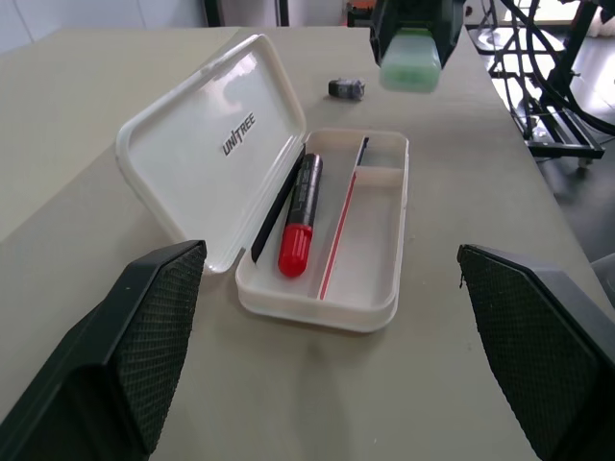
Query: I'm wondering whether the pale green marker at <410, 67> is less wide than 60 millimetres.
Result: Yes
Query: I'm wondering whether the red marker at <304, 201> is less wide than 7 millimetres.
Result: No
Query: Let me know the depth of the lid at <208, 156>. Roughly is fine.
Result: 213 millimetres
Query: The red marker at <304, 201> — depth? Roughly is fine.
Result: 259 millimetres
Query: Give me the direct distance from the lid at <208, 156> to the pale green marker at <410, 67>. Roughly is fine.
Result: 130 millimetres
